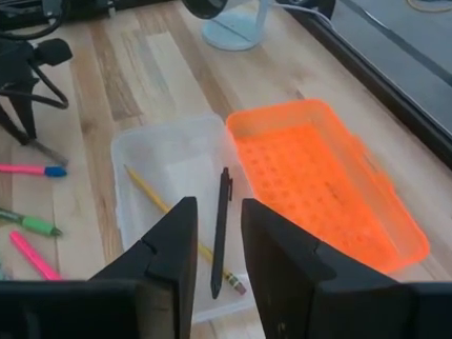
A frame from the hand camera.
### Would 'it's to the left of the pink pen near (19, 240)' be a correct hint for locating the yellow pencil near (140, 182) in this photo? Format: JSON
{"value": "no"}

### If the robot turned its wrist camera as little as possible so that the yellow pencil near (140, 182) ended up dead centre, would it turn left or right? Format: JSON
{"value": "left"}

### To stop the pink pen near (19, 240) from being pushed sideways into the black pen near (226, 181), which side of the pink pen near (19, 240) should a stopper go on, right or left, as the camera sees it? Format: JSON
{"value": "right"}

